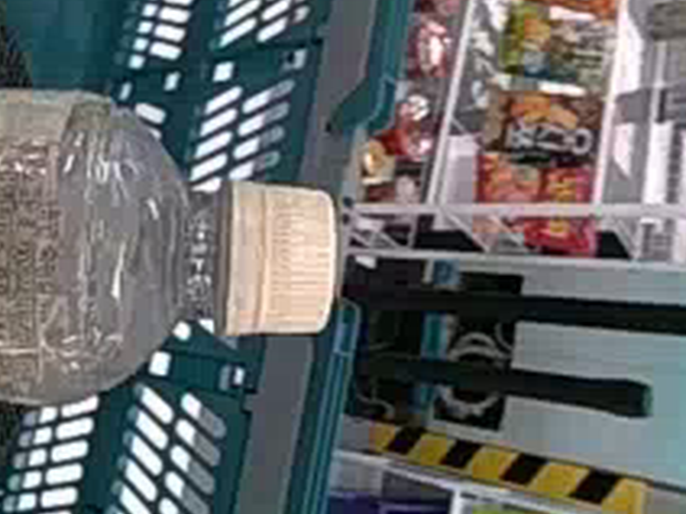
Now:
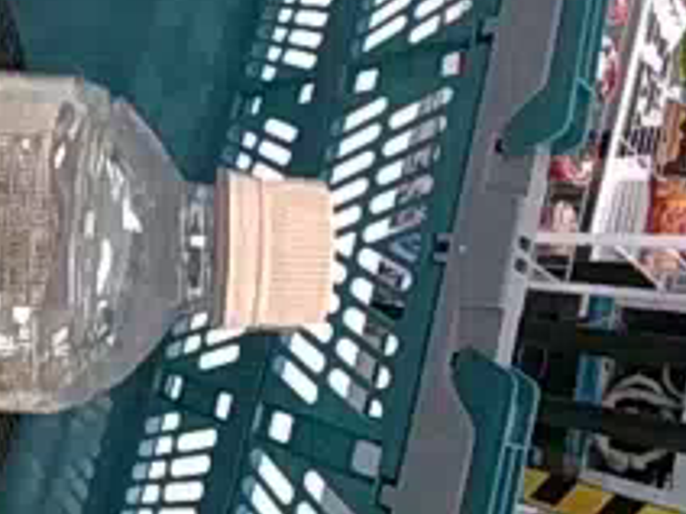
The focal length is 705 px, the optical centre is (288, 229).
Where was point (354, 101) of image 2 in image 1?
[213, 89]
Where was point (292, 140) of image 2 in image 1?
[161, 122]
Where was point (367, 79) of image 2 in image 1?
[224, 70]
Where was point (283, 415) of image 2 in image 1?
[162, 354]
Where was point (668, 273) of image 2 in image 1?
[492, 237]
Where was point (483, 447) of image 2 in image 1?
[319, 355]
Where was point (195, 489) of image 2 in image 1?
[86, 425]
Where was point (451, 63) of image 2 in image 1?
[297, 58]
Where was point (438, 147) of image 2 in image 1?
[283, 128]
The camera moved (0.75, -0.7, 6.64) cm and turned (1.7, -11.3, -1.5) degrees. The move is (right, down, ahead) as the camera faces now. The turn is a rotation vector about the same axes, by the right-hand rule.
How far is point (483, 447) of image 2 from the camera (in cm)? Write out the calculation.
Match in image 1: (319, 355)
Lens distortion: small
With the camera's turn undone = (319, 355) rotated by (-1.7, 11.3, 1.5) degrees = (458, 383)
Disparity in y = 383 - 447 = -64 px
Pixels from centre = 383 - 229 = 154 px
Depth = (focal length * move down - pixels from centre * move ahead) / disparity = (705 * (-0.7) - 154 * 6.64) / (-64) = (-493.5 - 1022.56) / (-64) = -1516.06 / (-64) = 23.7 cm
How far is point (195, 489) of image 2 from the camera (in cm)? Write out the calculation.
Match in image 1: (86, 425)
Lens distortion: small
With the camera's turn undone = (86, 425) rotated by (-1.7, 11.3, 1.5) degrees = (224, 437)
Disparity in y = 437 - 489 = -52 px
Pixels from centre = 437 - 229 = 208 px
Depth = (focal length * move down - pixels from centre * move ahead) / disparity = (705 * (-0.7) - 208 * 6.64) / (-52) = (-493.5 - 1381.12) / (-52) = -1874.62 / (-52) = 36.1 cm
